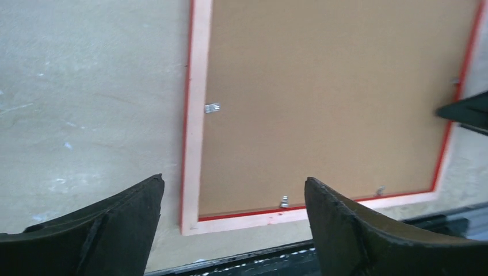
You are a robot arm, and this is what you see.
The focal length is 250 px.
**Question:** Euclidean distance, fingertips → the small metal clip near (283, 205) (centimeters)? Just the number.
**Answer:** 18.7

